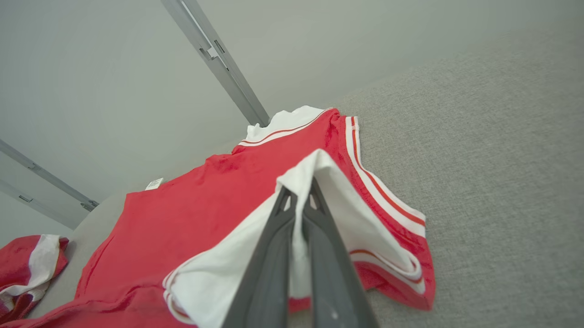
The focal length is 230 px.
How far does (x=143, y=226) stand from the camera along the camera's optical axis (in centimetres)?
33.5

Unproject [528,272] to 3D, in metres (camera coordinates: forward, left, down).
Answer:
(0.121, -0.135, 0.062)

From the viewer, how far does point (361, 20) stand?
530 mm

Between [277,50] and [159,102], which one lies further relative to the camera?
[159,102]

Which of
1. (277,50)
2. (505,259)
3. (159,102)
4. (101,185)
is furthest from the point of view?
(101,185)

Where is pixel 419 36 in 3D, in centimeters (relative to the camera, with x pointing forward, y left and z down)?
(54.3, -31.4, -31.1)

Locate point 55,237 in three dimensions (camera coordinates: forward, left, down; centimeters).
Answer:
(40.8, 45.0, 14.2)

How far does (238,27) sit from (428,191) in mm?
576

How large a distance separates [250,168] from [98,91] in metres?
0.708

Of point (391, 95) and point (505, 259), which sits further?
point (391, 95)

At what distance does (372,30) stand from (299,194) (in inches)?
23.62

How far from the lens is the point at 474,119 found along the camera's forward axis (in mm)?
207

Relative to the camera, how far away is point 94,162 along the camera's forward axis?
35.65 inches

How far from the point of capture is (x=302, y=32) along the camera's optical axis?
557 mm

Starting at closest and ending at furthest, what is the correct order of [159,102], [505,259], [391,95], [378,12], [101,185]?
[505,259] < [391,95] < [378,12] < [159,102] < [101,185]

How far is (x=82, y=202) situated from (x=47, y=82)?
0.657 metres

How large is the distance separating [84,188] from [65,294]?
97.3 centimetres

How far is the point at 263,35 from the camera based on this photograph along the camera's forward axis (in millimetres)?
568

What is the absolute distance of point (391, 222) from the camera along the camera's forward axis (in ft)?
0.544

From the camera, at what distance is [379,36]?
1.807ft

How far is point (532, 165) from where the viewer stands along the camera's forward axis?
0.156 m

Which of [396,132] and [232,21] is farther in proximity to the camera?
[232,21]

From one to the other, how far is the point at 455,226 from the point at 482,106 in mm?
136
